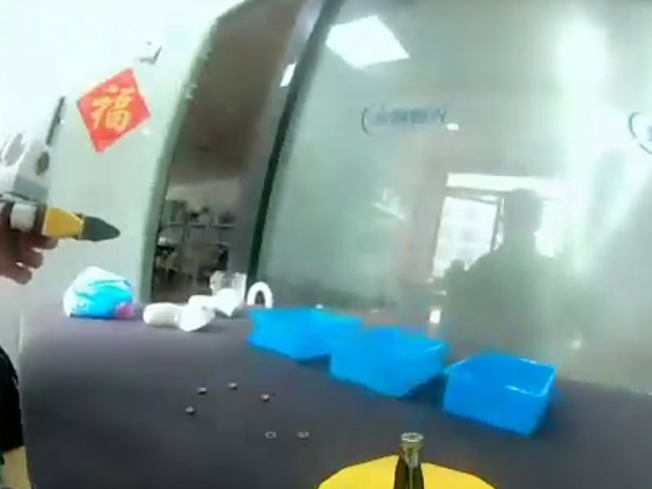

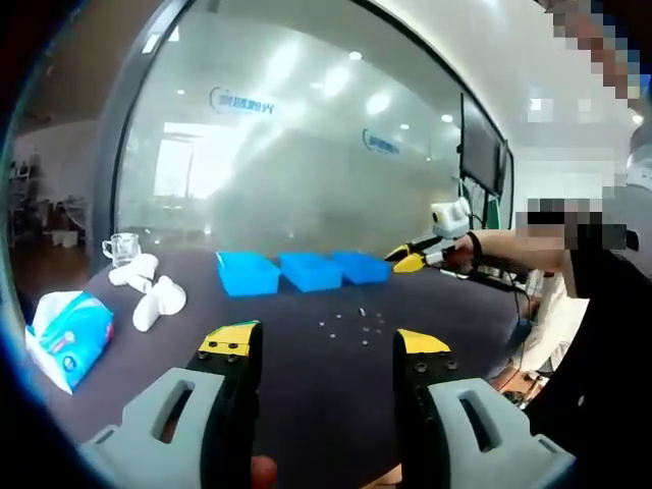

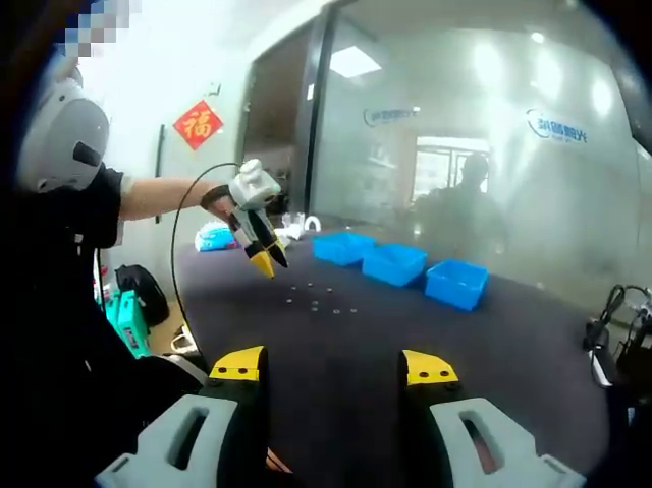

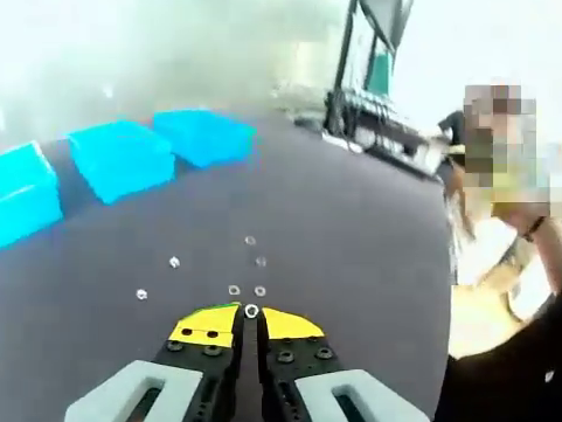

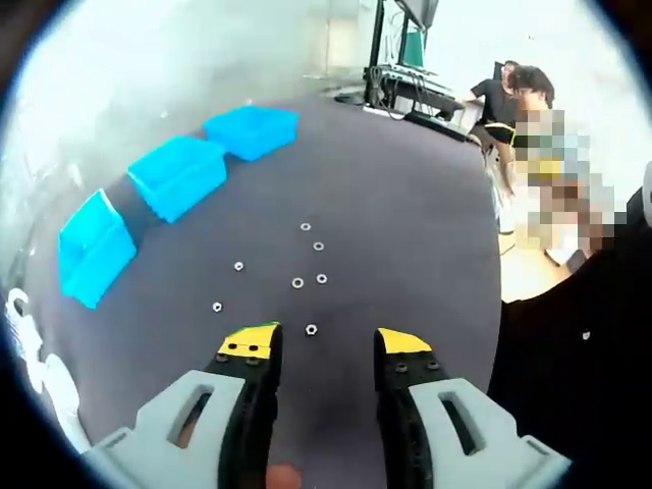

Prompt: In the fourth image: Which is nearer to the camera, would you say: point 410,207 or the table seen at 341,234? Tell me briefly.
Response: Closer: the table seen at 341,234

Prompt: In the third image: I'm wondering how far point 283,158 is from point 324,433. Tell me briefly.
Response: Roughly 1409 millimeters in a straight line.

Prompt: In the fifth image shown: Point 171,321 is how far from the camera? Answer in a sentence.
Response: I'd say 144 millimeters.

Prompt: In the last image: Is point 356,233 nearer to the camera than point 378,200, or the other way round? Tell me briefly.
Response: Point 356,233, by the look of it.

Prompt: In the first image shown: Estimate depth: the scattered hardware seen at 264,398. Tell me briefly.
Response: Maybe 328 millimeters.

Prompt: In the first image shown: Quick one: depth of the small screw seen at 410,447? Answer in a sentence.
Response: The small screw seen at 410,447 sits about 101 millimeters away.

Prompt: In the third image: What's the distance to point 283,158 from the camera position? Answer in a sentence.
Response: I'd say 1275 millimeters.

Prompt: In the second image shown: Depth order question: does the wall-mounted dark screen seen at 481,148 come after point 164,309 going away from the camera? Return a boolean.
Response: True

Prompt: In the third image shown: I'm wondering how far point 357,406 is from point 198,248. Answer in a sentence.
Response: I get 601 millimeters.

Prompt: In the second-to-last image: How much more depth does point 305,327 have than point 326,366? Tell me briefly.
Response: 24 millimeters, approximately.

